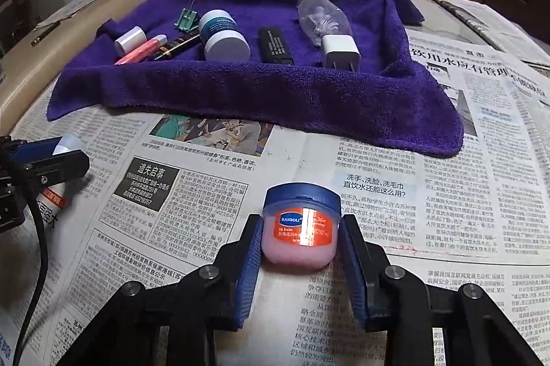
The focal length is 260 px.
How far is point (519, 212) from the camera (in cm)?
12.8
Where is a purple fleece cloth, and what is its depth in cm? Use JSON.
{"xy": [390, 103], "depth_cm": 14.8}
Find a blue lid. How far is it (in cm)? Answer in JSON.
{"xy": [307, 193], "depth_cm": 11.6}
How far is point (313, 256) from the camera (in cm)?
10.5
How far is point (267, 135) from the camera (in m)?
0.17
